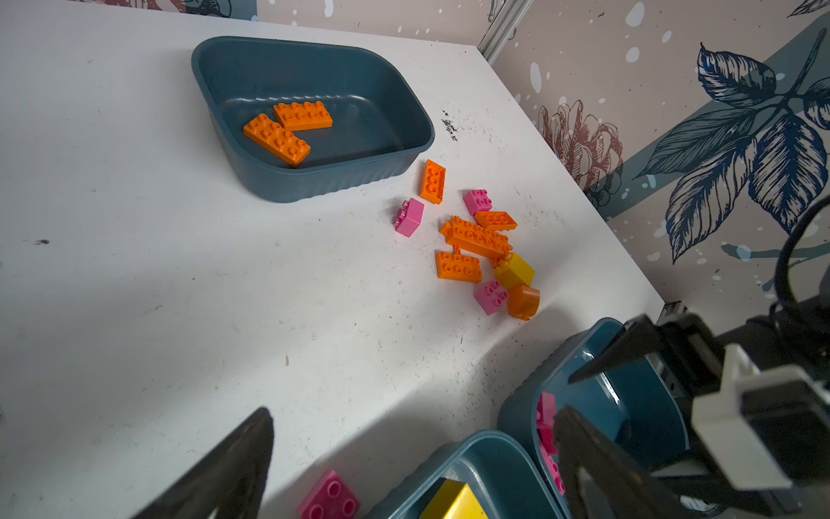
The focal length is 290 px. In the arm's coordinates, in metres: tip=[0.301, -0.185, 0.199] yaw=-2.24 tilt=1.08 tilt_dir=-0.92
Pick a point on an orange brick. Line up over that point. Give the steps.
Orange brick: at (260, 130)
Going straight down, the gripper lands at: (311, 439)
Offset right in the image ≈ -0.106 m
Offset up in the image ≈ 0.273 m
Image right, in the arm's axes = (cos(yaw), sin(yaw)) = (cos(-2.24), sin(-2.24)) = (-0.620, -0.784)
Image up, in the arm's axes = (-sin(yaw), cos(yaw)) = (0.784, -0.620)
Move = offset right * image right + offset up * image up = -0.106 * (-0.620, -0.784) + 0.273 * (0.784, -0.620) = (0.280, -0.086) m
Goal = tip + move = (0.301, -0.185) + (0.280, -0.086) = (0.581, -0.271) m
Length of the move = sqrt(0.280^2 + (-0.086)^2) = 0.293 m
Lined up before the move (within 0.02 m)? 0.293 >= 0.02, so no
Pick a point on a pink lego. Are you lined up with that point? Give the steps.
Pink lego: at (410, 211)
Going straight down, the gripper lands at: (311, 439)
Offset right in the image ≈ 0.071 m
Offset up in the image ≈ 0.218 m
Image right, in the arm's axes = (cos(yaw), sin(yaw)) = (cos(-2.24), sin(-2.24)) = (-0.620, -0.784)
Image up, in the arm's axes = (-sin(yaw), cos(yaw)) = (0.784, -0.620)
Move = offset right * image right + offset up * image up = 0.071 * (-0.620, -0.784) + 0.218 * (0.784, -0.620) = (0.127, -0.191) m
Goal = tip + move = (0.301, -0.185) + (0.127, -0.191) = (0.428, -0.376) m
Length of the move = sqrt(0.127^2 + (-0.191)^2) = 0.229 m
Lined up (within 0.02 m)? 0.229 >= 0.02, so no
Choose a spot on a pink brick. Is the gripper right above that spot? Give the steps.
Pink brick: at (477, 200)
Going straight down, the gripper lands at: (311, 439)
Offset right in the image ≈ 0.185 m
Offset up in the image ≈ 0.285 m
Image right, in the arm's axes = (cos(yaw), sin(yaw)) = (cos(-2.24), sin(-2.24)) = (-0.620, -0.784)
Image up, in the arm's axes = (-sin(yaw), cos(yaw)) = (0.784, -0.620)
Move = offset right * image right + offset up * image up = 0.185 * (-0.620, -0.784) + 0.285 * (0.784, -0.620) = (0.109, -0.322) m
Goal = tip + move = (0.301, -0.185) + (0.109, -0.322) = (0.410, -0.507) m
Length of the move = sqrt(0.109^2 + (-0.322)^2) = 0.340 m
Lined up (within 0.02 m)? 0.340 >= 0.02, so no
